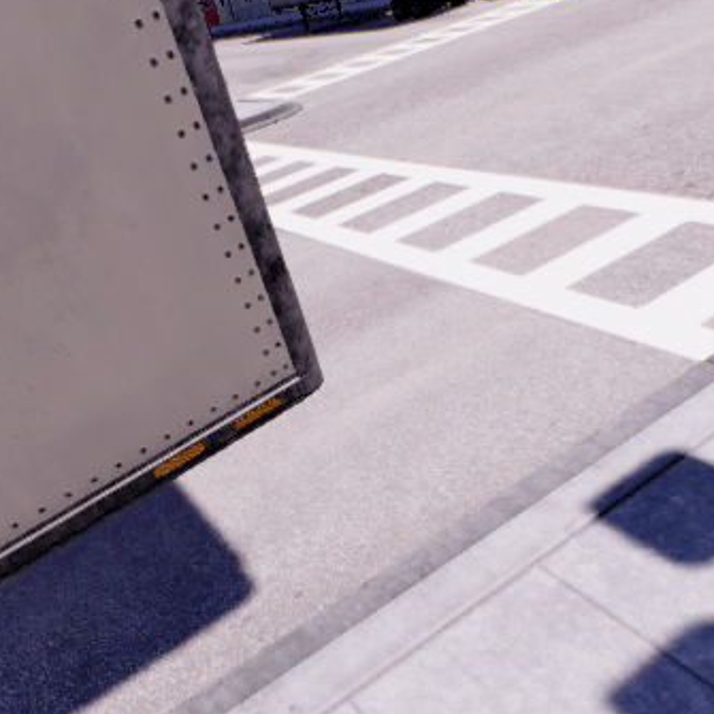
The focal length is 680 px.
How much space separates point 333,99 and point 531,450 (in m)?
16.6

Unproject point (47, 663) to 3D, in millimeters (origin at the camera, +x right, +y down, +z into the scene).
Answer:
(-1942, 1924, 3943)

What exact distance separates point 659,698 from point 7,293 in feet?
10.2

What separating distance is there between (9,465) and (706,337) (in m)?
5.24

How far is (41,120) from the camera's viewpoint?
7.86 feet

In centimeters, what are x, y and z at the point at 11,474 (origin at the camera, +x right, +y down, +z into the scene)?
(-138, 47, 262)

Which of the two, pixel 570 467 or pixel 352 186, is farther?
pixel 352 186

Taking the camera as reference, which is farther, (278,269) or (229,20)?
(229,20)

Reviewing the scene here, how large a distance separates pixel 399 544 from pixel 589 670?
1.55 metres

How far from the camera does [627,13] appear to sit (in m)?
20.6

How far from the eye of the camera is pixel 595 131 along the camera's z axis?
11.5 m

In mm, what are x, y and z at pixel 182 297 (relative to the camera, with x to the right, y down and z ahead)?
(-724, -227, 2842)

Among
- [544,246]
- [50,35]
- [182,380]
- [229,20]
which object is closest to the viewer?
[50,35]

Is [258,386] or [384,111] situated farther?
[384,111]

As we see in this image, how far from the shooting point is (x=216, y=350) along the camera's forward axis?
9.83 ft

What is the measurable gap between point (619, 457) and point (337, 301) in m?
4.28

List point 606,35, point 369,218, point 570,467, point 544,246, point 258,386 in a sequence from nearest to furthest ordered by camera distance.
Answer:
point 258,386 < point 570,467 < point 544,246 < point 369,218 < point 606,35

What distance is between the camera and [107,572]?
15.1 ft

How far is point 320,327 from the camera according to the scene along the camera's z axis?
7396mm

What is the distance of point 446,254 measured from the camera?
8.41 metres

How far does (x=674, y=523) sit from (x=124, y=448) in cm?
289

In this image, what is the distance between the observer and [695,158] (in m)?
9.44

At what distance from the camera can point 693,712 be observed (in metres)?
2.73
